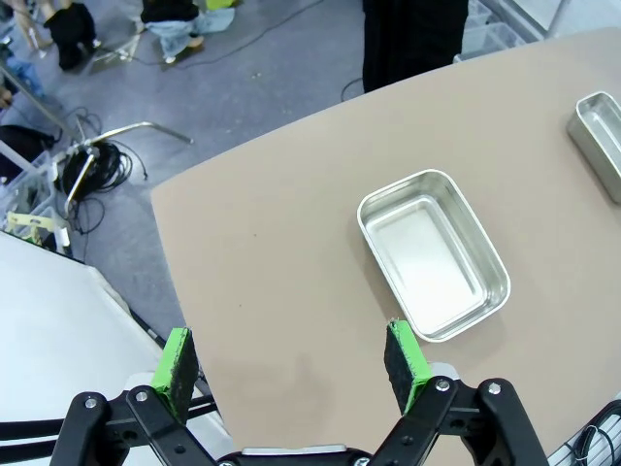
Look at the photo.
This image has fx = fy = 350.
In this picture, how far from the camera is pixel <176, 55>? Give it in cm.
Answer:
Approximately 177.1 centimeters
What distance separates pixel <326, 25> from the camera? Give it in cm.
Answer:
Approximately 171.5 centimeters
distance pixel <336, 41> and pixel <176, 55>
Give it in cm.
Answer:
Approximately 92.3 centimeters
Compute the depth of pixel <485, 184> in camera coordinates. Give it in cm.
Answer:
Approximately 43.5 centimeters
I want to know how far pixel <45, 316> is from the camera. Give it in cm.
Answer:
Approximately 84.8 centimeters
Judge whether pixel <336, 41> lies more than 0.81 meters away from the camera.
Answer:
Yes
